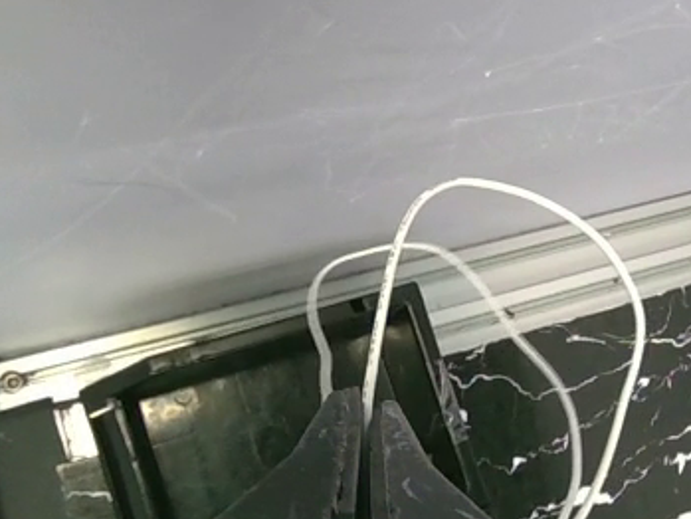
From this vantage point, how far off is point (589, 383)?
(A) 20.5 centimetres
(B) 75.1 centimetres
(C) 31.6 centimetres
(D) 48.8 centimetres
(D) 48.8 centimetres
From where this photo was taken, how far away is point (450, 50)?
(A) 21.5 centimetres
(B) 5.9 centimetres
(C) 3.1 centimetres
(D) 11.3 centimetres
(A) 21.5 centimetres
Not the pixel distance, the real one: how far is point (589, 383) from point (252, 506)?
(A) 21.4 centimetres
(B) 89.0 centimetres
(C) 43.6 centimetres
(C) 43.6 centimetres
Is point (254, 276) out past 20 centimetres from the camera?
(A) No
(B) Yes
(B) Yes
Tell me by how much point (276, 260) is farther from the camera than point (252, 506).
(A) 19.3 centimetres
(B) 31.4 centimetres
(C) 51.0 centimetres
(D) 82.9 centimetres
(B) 31.4 centimetres
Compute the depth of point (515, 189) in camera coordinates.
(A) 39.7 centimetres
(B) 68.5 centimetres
(A) 39.7 centimetres
